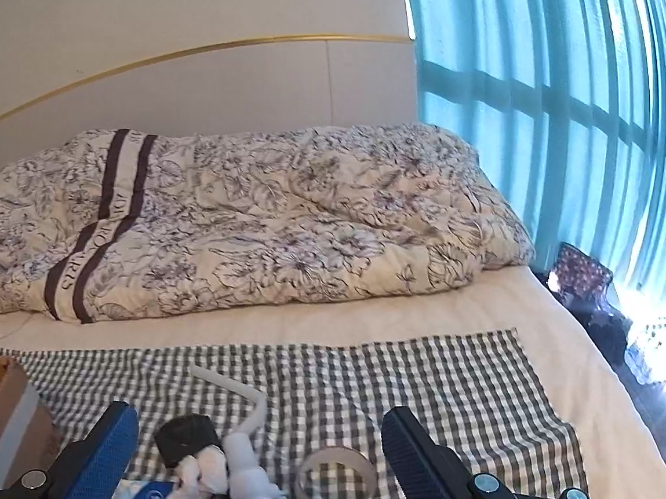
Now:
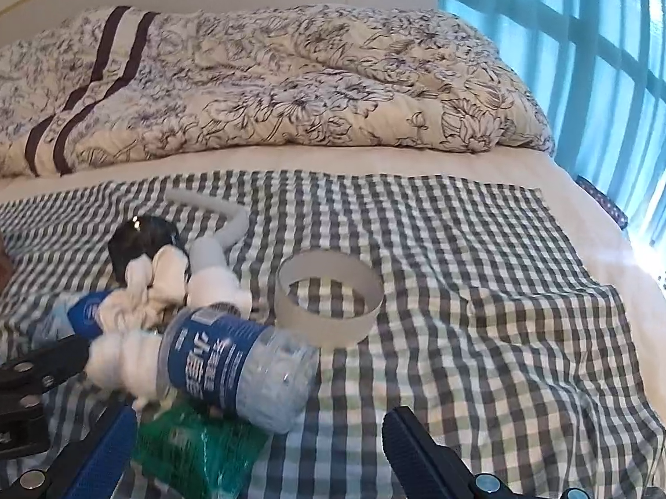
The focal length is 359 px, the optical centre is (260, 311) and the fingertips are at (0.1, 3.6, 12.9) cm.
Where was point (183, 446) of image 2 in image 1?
out of view
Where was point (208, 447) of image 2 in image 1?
out of view
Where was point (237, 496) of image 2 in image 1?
out of view
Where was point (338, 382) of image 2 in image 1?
out of view
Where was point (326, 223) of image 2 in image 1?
[330, 407]
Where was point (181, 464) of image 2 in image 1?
out of view
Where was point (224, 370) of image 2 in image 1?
out of view
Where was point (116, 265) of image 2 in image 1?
[163, 452]
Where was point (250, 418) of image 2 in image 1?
out of view
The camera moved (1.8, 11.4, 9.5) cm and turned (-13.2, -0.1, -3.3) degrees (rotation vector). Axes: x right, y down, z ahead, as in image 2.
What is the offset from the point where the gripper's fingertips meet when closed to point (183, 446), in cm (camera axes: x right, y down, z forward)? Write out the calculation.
Match in image 1: out of view, so can't triangulate
Estimated depth: about 18.8 cm
Right of the camera: about -4.3 cm
Down from the camera: about 7.6 cm
Offset = (right, down, depth) - fingertips = (-4.3, 7.6, 18.8) - (0.1, 3.6, 12.9) = (-4.4, 4.0, 5.9) cm
Would closing now pinch that exact spot? no
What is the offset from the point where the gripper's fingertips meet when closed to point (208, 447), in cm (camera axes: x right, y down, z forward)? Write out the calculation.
Match in image 1: out of view, so can't triangulate
Estimated depth: about 19.0 cm
Right of the camera: about -2.9 cm
Down from the camera: about 7.7 cm
Offset = (right, down, depth) - fingertips = (-2.9, 7.7, 19.0) - (0.1, 3.6, 12.9) = (-3.0, 4.1, 6.1) cm
Would closing now pinch that exact spot? no
